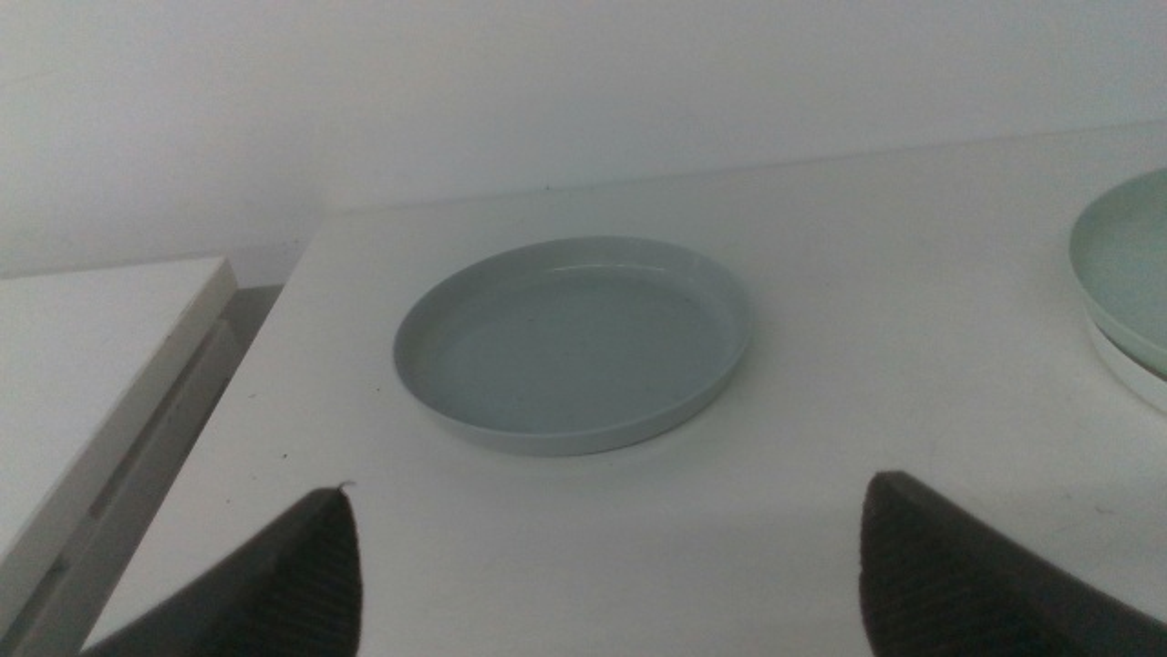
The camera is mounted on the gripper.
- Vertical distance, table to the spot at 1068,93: 1 inch
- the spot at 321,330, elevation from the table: 0 inches
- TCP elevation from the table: 6 inches
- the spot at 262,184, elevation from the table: 1 inch
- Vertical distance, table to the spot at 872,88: 2 inches
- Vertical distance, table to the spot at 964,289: 0 inches
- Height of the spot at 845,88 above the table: 2 inches
